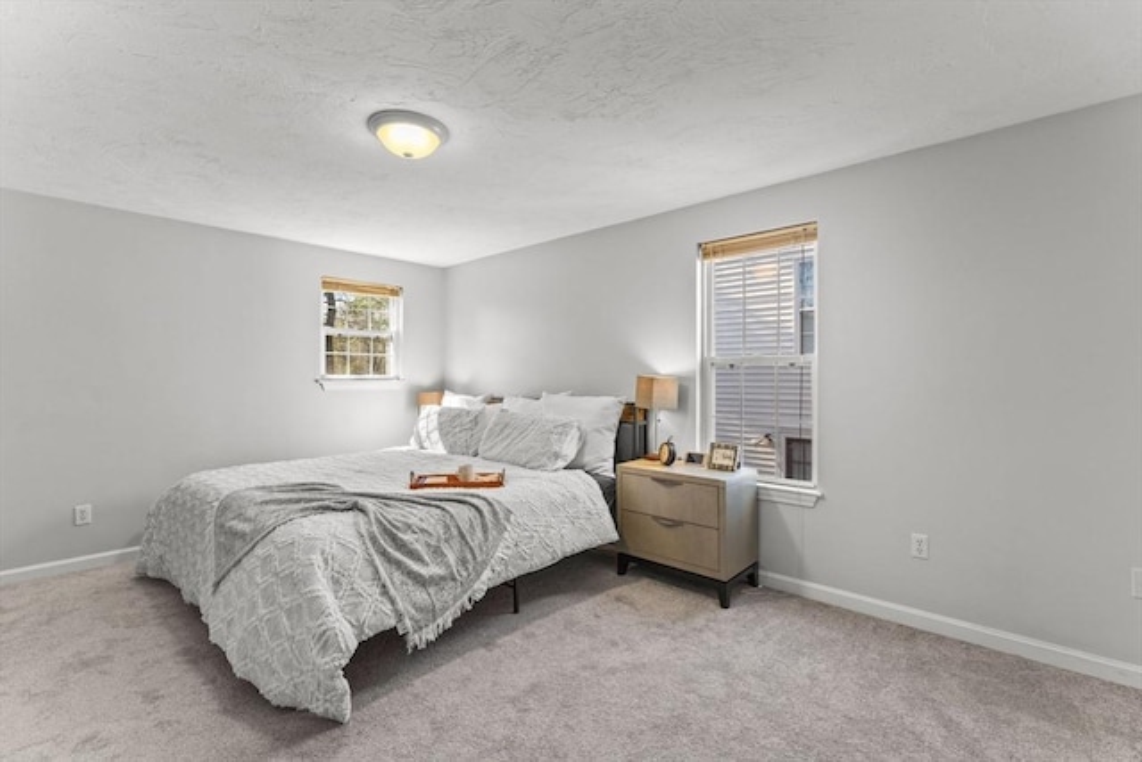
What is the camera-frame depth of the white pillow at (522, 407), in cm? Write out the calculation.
Edge pixels: (501, 404), (543, 407)
Actual size across the view ≈ 33.6 cm
Apparent size = √((543 − 501)² + (407 − 404)²) = 42 px
Focal length ≈ 560 px
Distance = focal length × actual size / apparent size = 560 × 33.6 / 42 = 448.0 cm
